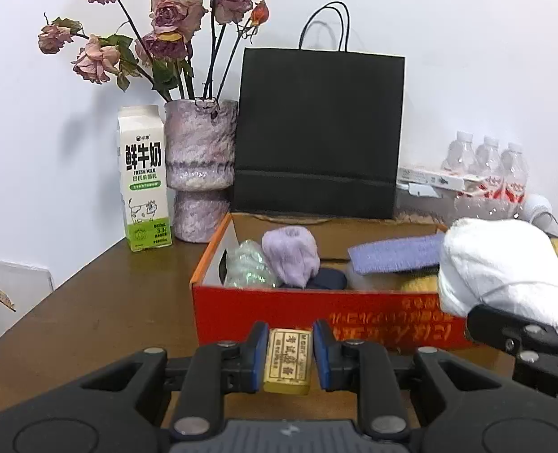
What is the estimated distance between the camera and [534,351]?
95mm

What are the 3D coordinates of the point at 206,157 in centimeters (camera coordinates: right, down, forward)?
(-11.4, -10.8, 50.9)

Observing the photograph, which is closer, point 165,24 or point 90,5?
point 165,24

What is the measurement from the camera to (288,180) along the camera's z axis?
0.521 meters

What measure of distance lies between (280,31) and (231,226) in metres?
0.381

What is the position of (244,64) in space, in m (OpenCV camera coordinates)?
(-0.056, -0.255, 0.482)

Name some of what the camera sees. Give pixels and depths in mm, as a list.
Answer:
- milk carton [143, 180]: 496 mm
- red cardboard box [338, 312]: 274 mm
- pale green scrunchy [248, 263]: 369 mm
- lilac fuzzy ball [291, 252]: 340 mm
- black paper bag [318, 135]: 497 mm
- purple comb [396, 252]: 362 mm

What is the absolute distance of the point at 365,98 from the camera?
469 mm

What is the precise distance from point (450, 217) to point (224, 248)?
0.400 meters

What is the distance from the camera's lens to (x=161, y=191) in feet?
1.698

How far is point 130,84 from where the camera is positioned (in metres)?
0.604

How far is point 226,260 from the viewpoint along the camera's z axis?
394mm

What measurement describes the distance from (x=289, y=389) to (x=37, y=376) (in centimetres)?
26.4

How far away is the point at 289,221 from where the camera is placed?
0.486 meters

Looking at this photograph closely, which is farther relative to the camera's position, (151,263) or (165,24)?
(151,263)

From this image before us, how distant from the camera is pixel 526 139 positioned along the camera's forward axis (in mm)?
547

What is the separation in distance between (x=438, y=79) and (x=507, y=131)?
0.182 meters

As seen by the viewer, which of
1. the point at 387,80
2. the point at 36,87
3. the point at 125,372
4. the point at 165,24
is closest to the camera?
the point at 125,372
